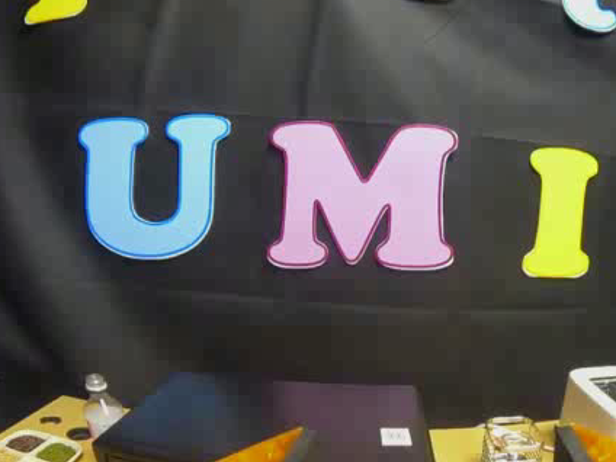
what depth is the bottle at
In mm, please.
about 550 millimeters
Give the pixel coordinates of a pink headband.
There isn't a pink headband in this view.
